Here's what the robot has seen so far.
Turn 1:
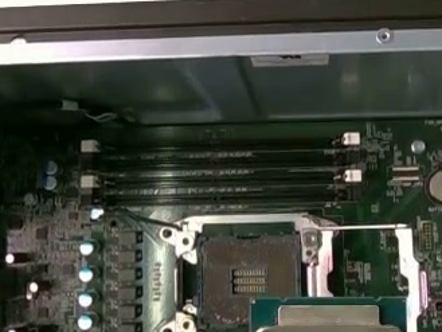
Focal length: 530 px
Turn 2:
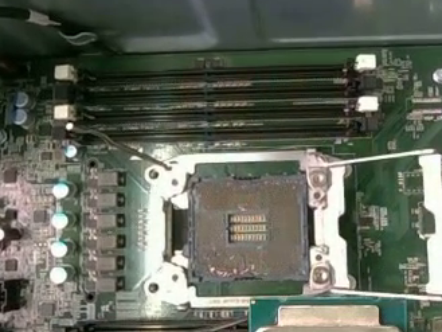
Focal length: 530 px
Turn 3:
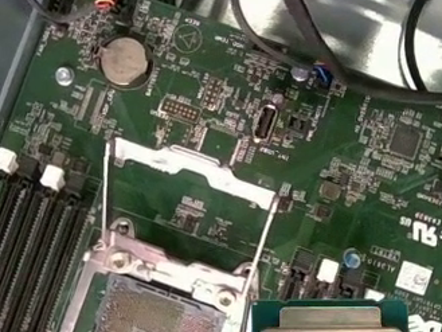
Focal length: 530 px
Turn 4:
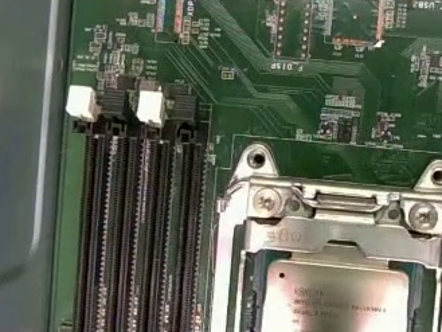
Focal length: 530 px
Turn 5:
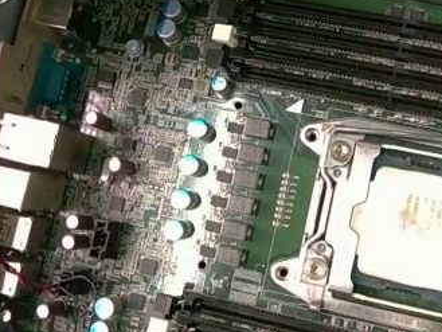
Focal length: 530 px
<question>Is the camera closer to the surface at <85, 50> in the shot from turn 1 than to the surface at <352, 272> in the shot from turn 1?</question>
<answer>yes</answer>
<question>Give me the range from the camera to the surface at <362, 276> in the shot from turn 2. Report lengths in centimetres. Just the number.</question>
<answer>25.3</answer>
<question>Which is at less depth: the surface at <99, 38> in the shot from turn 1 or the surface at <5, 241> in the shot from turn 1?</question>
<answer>surface at <99, 38> in the shot from turn 1</answer>
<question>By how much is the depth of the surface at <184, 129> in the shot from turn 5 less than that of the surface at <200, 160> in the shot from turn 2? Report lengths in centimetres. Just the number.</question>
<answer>4.7</answer>
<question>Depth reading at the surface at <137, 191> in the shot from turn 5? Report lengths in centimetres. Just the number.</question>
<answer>22.6</answer>
